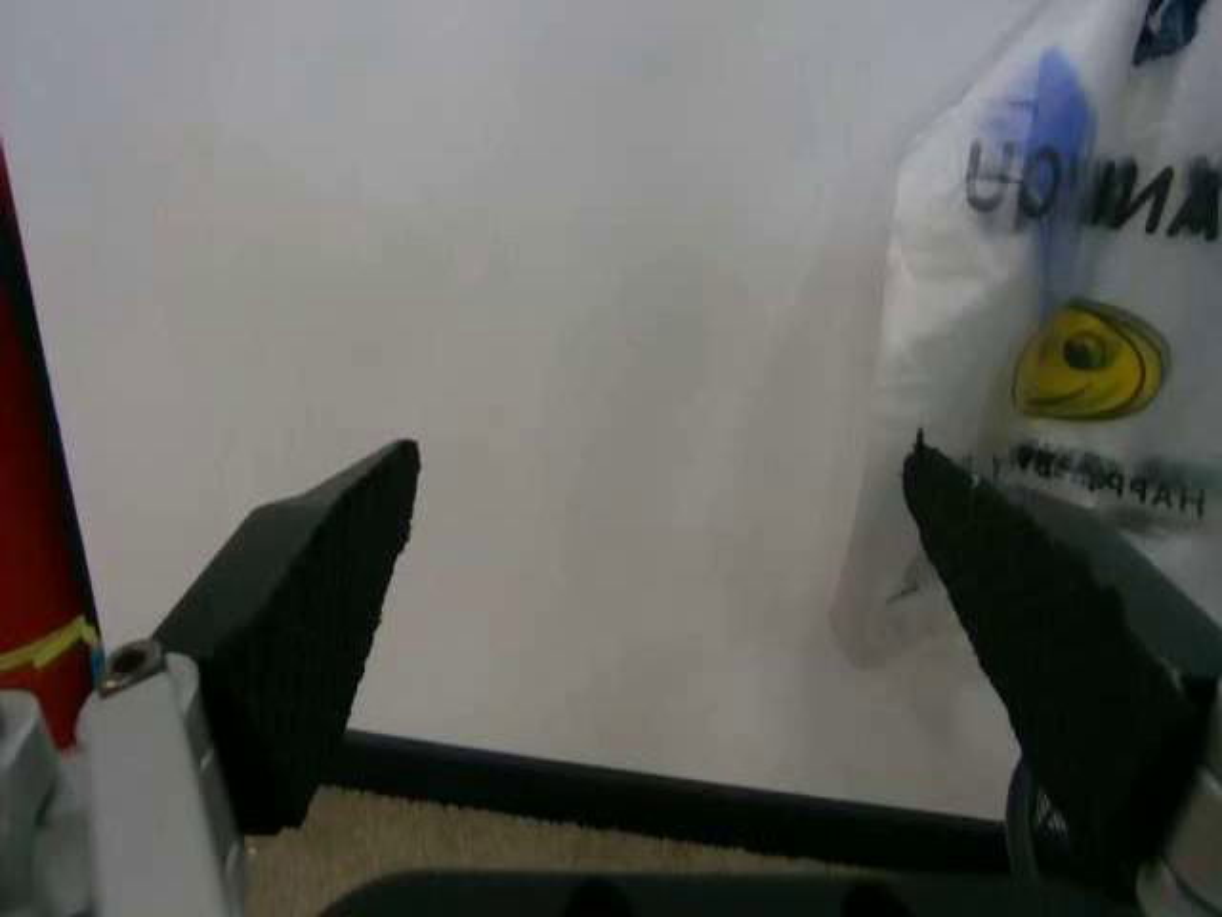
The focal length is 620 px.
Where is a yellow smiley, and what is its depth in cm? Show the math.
Pixel: (1096, 363)
Endpoints: (1022, 354), (1168, 369)
Size in pixels = √((1168 - 1022)² + (369 - 354)²) = 147 px
Real size ≈ 9.5 cm
Distance from the camera = focal length · real size / size in pixels = 620 · 9.5 / 147 = 40.1 cm
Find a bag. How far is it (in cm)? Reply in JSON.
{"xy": [1051, 348], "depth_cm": 42.2}
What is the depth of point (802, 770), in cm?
53.4
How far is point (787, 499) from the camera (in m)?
0.476
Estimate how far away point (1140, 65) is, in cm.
37.7
